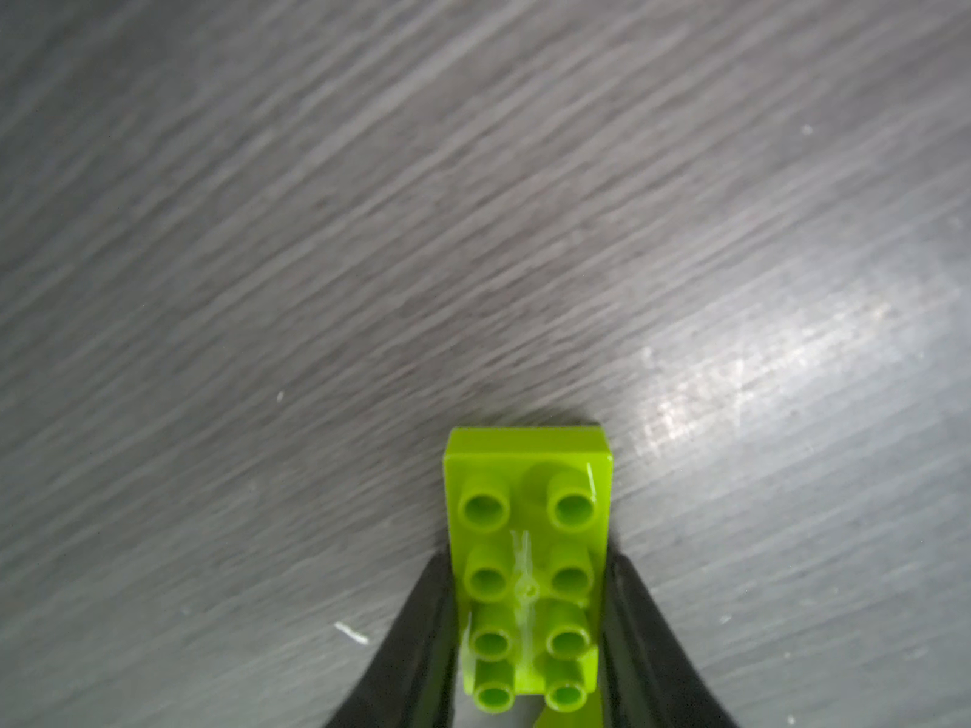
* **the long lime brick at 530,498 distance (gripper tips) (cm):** 3
